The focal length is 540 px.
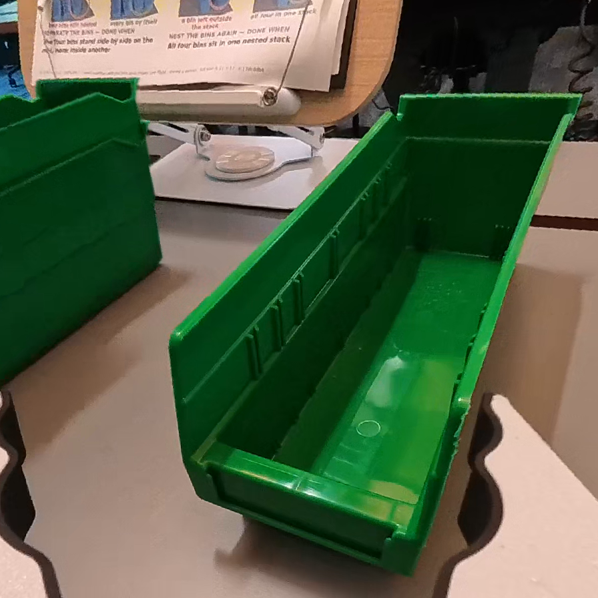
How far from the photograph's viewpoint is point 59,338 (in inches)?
14.58

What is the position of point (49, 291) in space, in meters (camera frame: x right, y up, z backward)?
(-0.169, 0.002, -0.357)

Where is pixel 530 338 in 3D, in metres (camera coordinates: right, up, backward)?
(0.137, -0.029, -0.343)

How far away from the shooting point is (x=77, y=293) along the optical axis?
1.245 ft

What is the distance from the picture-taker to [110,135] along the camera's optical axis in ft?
1.25

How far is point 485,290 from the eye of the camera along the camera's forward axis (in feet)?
1.26

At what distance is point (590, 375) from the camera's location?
0.31 metres

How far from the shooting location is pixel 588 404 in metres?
0.29

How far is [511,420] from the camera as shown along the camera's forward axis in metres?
0.12

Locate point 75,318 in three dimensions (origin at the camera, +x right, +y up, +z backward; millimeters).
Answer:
(-163, -17, -382)

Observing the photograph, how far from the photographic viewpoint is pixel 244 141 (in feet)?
2.19

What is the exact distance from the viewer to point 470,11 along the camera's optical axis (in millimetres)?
1661
